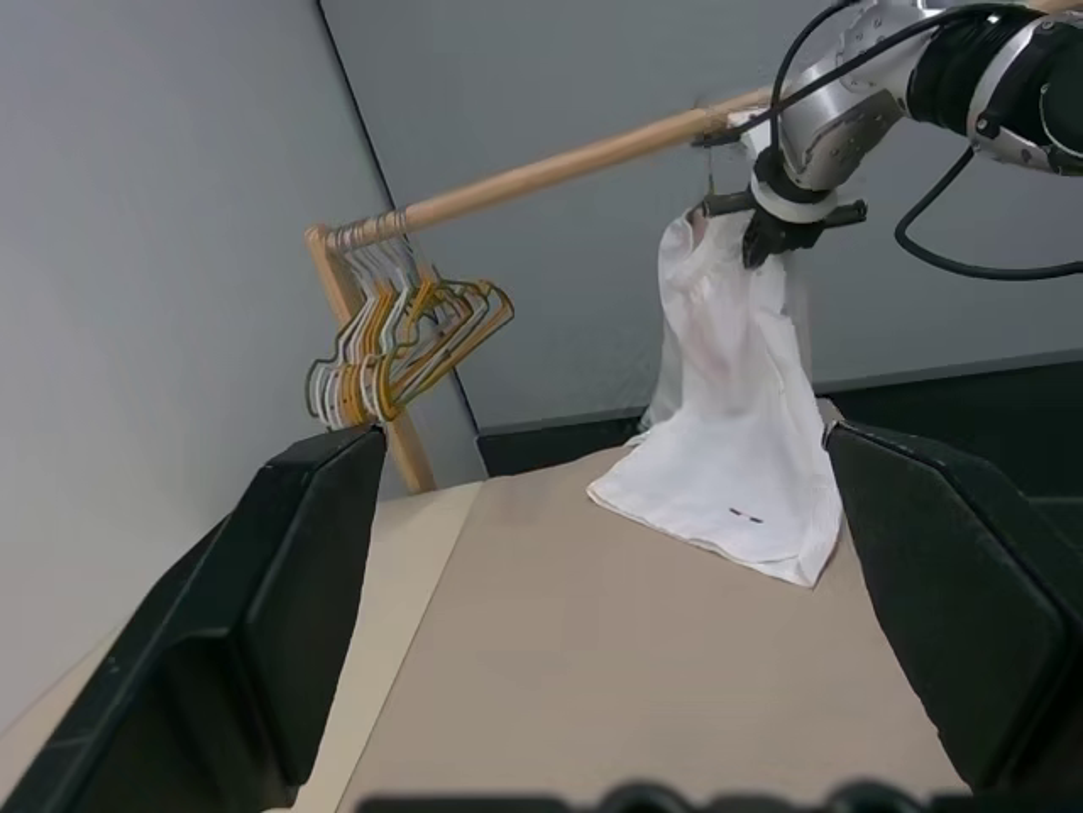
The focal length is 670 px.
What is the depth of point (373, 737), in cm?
43.8
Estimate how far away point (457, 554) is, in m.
0.637
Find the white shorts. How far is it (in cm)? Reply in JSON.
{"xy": [728, 441], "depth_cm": 64.2}
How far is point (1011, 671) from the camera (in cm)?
6.5
